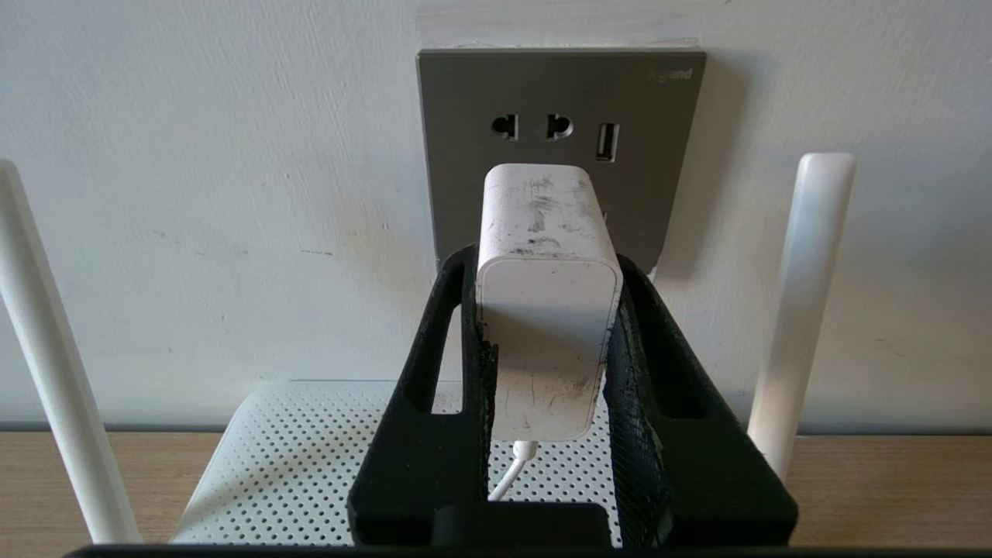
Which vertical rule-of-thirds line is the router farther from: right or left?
Right.

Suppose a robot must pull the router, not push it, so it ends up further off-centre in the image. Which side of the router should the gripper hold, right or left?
Left.

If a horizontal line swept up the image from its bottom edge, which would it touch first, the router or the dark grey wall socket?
The router.

